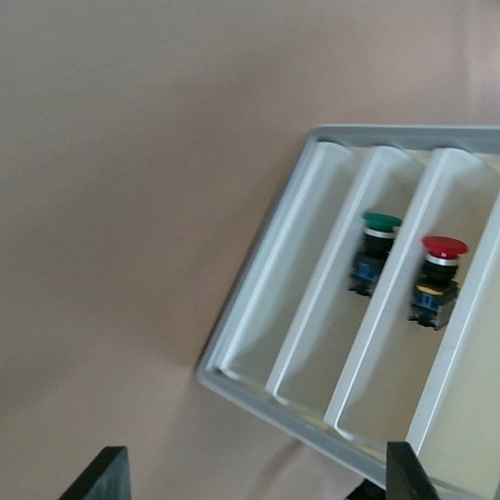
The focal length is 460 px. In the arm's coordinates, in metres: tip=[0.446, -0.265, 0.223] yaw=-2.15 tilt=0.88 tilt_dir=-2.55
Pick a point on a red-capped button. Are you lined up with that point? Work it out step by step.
Red-capped button: at (436, 278)
Where the gripper would land if lowered straight down: (16, 289)
Error right in the picture ≈ 0.273 m
Error up in the picture ≈ -0.032 m (measured parallel to the ground, though from here the point appears above the landing spot)
Picture right, in the arm's axes = (cos(yaw), sin(yaw)) = (cos(-2.15), sin(-2.15)) = (-0.547, -0.837)
Picture up, in the arm's axes = (-sin(yaw), cos(yaw)) = (0.837, -0.547)
Move = error right × picture right + error up × picture up = 0.273 × (-0.547, -0.837) + (-0.032) × (0.837, -0.547) = (-0.176, -0.211) m
Target = tip + move = (0.446, -0.265) + (-0.176, -0.211) = (0.270, -0.476) m
Length of the move = √((-0.176)² + (-0.211)²) = 0.275 m
Lined up (within 0.02 m)? 0.275 ≥ 0.02, so no
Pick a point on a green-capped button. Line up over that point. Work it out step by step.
Green-capped button: at (377, 248)
Where the gripper would land if lowered straight down: (16, 289)
Error right in the picture ≈ 0.276 m
Error up in the picture ≈ -0.019 m (measured parallel to the ground, though from here the point appears above the landing spot)
Picture right, in the arm's axes = (cos(yaw), sin(yaw)) = (cos(-2.15), sin(-2.15)) = (-0.547, -0.837)
Picture up, in the arm's axes = (-sin(yaw), cos(yaw)) = (0.837, -0.547)
Move = error right × picture right + error up × picture up = 0.276 × (-0.547, -0.837) + (-0.019) × (0.837, -0.547) = (-0.167, -0.221) m
Target = tip + move = (0.446, -0.265) + (-0.167, -0.221) = (0.279, -0.486) m
Length of the move = √((-0.167)² + (-0.221)²) = 0.277 m
Lined up already (within 0.02 m)? 0.277 ≥ 0.02, so no
